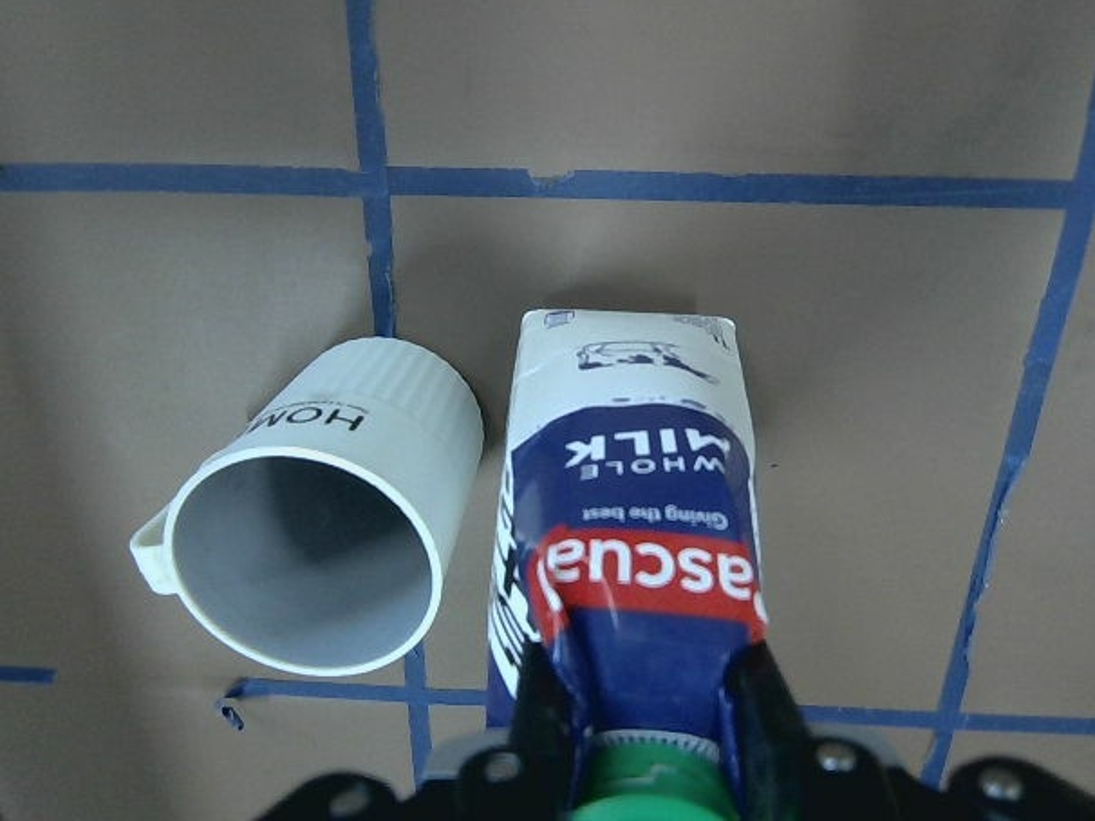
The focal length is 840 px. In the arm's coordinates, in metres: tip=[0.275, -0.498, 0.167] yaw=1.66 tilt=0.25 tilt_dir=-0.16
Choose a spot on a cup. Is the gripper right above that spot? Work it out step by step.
Cup: pixel (302, 545)
Spot straight below the gripper: (643, 689)
Gap right in the picture ≈ -0.123 m
Gap up in the picture ≈ -0.048 m, ignoring height (the point only appears above the landing spot because of the viewpoint)
Picture right, in the arm's axes = (cos(yaw), sin(yaw)) = (cos(1.66), sin(1.66)) = (-0.089, 0.996)
Picture up, in the arm's axes = (-sin(yaw), cos(yaw)) = (-0.996, -0.089)
Move = gap right * picture right + gap up * picture up = -0.123 * (-0.089, 0.996) + (-0.048) * (-0.996, -0.089) = (0.059, -0.118) m
Target = tip + move = (0.275, -0.498) + (0.059, -0.118) = (0.334, -0.616) m
Length of the move = sqrt(0.059^2 + (-0.118)^2) = 0.132 m
Lined up (within 0.02 m)? 0.132 >= 0.02, so no
